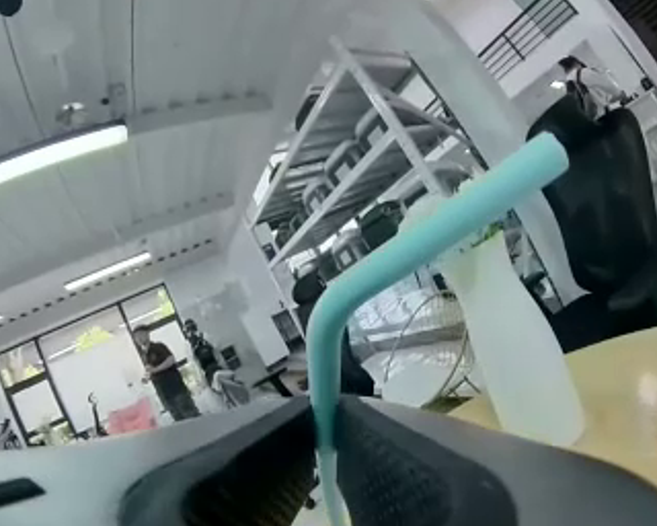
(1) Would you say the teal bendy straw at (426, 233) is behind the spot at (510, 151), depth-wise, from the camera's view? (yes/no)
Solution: No
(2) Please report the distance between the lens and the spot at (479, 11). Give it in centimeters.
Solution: ~512.5 centimeters
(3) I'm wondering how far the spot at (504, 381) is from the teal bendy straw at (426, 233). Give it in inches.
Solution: ~11.5 inches
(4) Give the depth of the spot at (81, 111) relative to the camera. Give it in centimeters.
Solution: ~140.3 centimeters
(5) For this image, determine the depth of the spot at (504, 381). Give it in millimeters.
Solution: ~286 millimeters
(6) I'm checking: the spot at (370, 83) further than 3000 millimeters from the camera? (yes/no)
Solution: No
